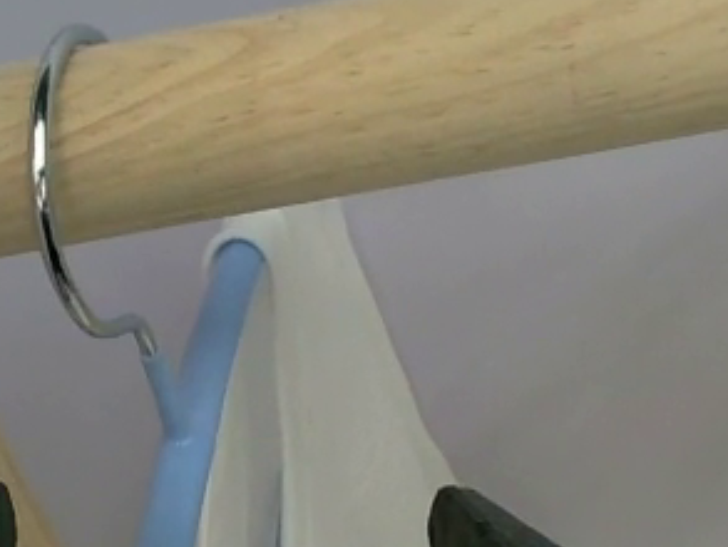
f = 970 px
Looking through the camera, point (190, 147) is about 13.7 cm away.
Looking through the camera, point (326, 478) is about 30.9 cm away.
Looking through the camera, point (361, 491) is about 35.8 cm away.
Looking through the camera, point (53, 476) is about 50.7 cm away.
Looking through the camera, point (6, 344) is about 44.5 cm away.
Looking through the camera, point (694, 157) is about 45.0 cm away.
